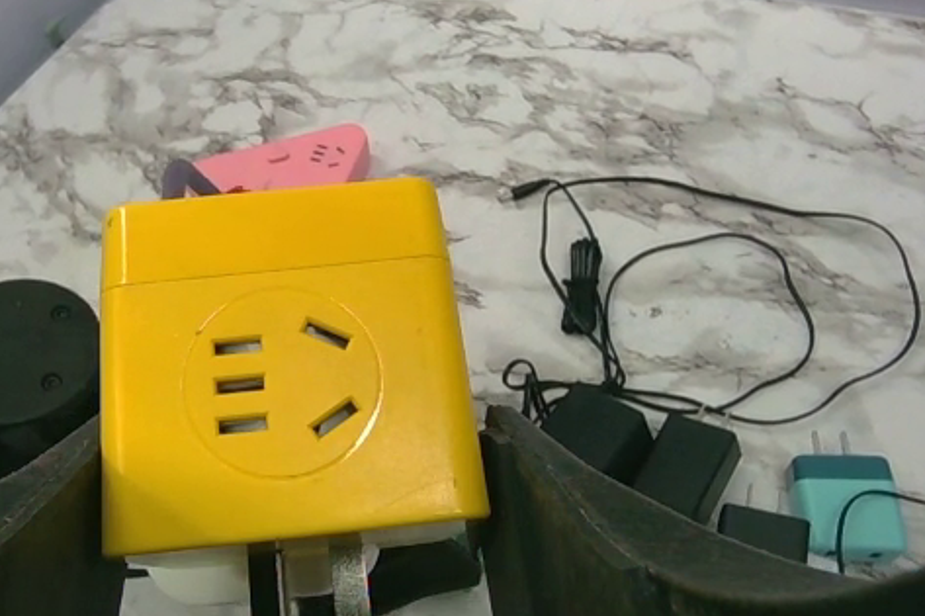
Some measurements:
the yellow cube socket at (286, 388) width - 6 centimetres
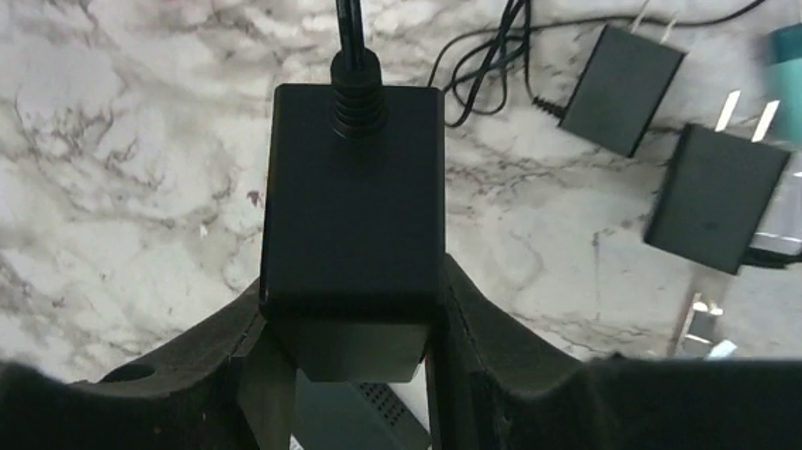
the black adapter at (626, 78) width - 3 centimetres
